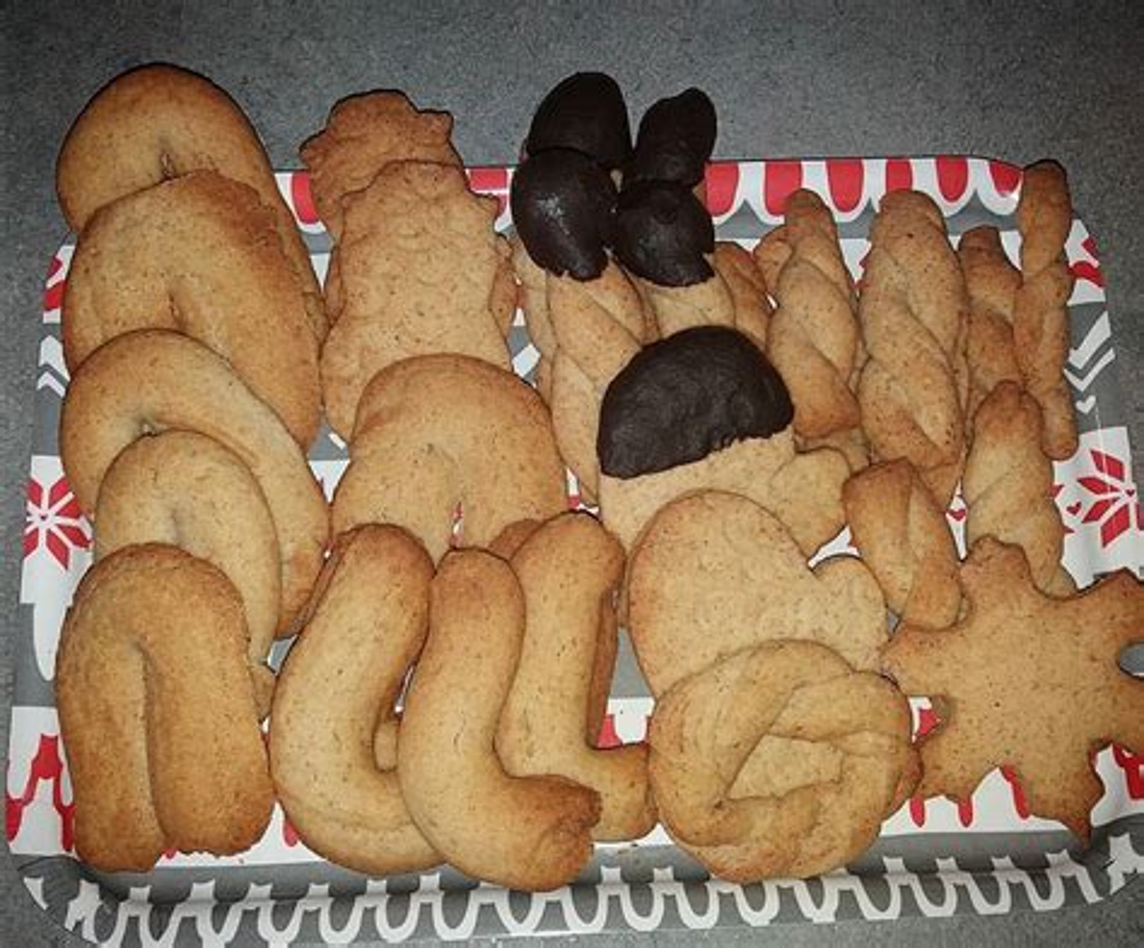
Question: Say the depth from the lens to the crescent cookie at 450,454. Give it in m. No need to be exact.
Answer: 0.40 meters

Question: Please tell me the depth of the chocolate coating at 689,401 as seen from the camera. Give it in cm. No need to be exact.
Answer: 39 centimeters

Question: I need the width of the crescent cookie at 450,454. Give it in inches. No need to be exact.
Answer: 2 inches

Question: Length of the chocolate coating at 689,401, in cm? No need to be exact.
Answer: 4 centimeters

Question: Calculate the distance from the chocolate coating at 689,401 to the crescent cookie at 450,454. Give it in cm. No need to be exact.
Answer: 6 centimeters

